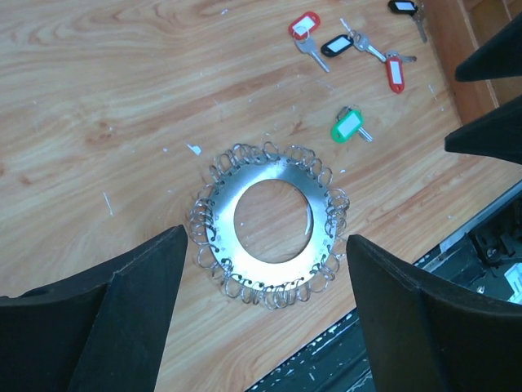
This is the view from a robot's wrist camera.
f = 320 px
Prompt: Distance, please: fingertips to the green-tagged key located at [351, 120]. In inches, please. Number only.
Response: 10.5

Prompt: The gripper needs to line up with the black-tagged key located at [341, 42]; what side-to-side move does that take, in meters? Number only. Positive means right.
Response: 0.085

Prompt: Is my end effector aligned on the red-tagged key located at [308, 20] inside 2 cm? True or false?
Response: False.

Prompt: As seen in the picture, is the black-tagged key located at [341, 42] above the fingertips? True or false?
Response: True.

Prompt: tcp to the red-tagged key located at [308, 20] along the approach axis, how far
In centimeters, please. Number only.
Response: 32.3

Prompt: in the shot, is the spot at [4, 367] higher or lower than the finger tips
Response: Lower.

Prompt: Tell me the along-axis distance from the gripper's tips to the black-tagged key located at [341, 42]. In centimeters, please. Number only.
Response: 31.1

